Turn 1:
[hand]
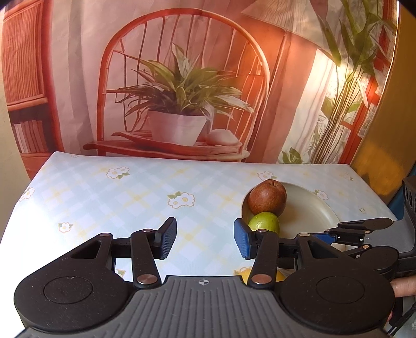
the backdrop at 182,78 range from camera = 0.39 m
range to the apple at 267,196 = 0.28 m
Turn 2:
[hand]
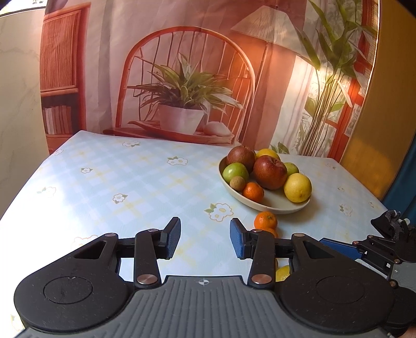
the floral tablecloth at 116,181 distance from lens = 0.32 m
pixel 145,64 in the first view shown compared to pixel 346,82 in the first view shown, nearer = Pixel 145,64 in the first view shown
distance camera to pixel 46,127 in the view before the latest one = 0.38 m
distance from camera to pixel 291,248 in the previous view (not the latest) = 0.09 m
